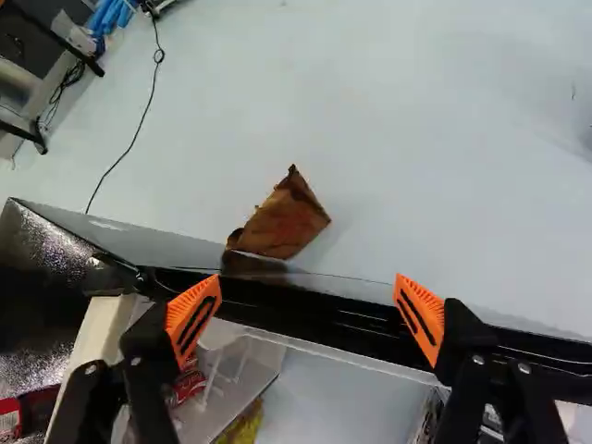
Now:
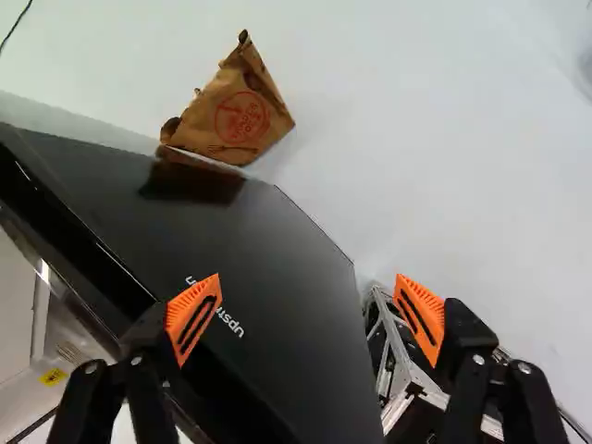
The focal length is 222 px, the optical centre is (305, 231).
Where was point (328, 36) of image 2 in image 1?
[351, 154]
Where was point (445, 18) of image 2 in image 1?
[445, 128]
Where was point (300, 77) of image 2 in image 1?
[331, 184]
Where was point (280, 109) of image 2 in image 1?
[319, 211]
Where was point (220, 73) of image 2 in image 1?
[274, 193]
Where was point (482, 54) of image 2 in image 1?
[485, 148]
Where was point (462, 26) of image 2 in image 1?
[462, 131]
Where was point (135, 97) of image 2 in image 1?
[202, 210]
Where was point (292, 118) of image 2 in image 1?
[328, 217]
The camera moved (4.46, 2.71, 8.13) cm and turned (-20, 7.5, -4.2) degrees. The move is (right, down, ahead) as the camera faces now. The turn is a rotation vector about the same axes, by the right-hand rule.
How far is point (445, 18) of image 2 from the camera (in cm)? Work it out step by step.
In image 1: (445, 128)
Lens distortion: too large to triangulate
Depth: about 76.3 cm
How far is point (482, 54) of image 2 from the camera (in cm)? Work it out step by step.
In image 1: (485, 148)
Lens distortion: too large to triangulate
Depth: about 75.9 cm
